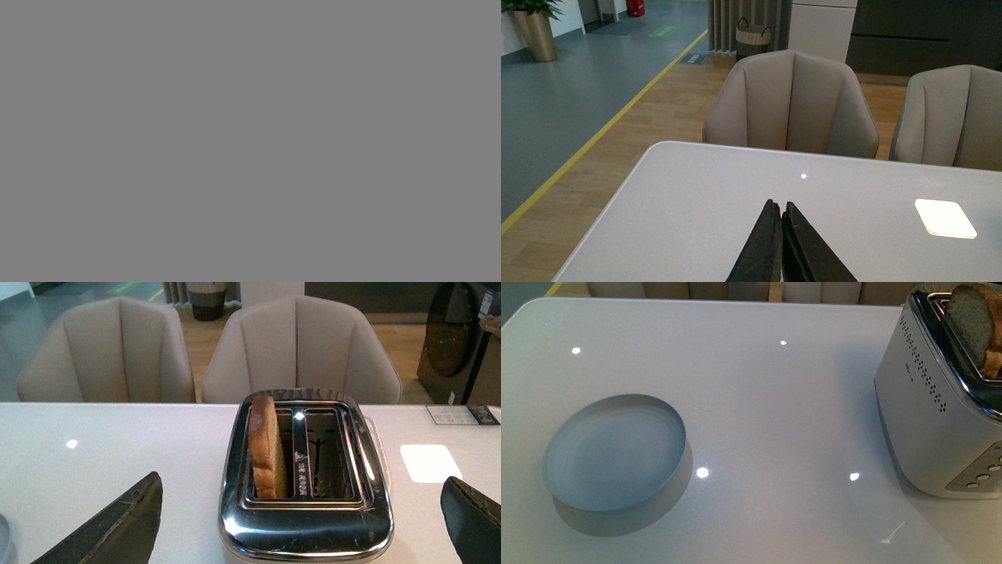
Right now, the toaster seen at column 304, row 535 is 17.8 cm from the gripper tips.
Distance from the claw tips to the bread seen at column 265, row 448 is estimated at 19.9 cm.
